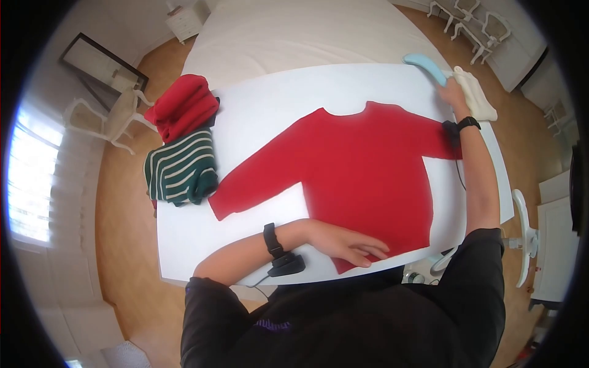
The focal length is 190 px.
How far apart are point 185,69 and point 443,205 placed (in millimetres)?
1606

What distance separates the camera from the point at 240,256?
0.354 m

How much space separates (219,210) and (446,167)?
589 millimetres

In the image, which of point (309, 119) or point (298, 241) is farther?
point (309, 119)

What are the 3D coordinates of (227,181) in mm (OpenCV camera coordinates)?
(-168, -17, 443)

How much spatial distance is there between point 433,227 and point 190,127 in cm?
69.4

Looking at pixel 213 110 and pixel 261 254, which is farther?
pixel 213 110

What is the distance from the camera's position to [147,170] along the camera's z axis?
1.408 feet

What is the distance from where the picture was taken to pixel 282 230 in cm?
33.6

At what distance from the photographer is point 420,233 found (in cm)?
35.2

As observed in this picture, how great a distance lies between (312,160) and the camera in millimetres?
426

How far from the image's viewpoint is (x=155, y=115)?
1.262 feet

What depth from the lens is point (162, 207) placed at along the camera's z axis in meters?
0.459

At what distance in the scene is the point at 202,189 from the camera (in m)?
0.403

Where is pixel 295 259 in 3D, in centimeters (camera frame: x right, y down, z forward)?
(-0.2, 13.3, 33.6)

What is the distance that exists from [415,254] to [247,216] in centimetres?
43.0

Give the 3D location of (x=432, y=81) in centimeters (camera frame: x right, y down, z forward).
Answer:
(46.3, -36.6, 43.6)

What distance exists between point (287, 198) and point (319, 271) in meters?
0.175

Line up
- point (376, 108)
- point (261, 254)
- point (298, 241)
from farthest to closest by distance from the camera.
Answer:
point (376, 108) > point (261, 254) > point (298, 241)

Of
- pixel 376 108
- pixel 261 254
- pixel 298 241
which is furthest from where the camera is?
pixel 376 108

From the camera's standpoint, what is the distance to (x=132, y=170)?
50.38 inches

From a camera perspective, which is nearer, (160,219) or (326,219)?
(326,219)

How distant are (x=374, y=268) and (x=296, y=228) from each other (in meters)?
0.218
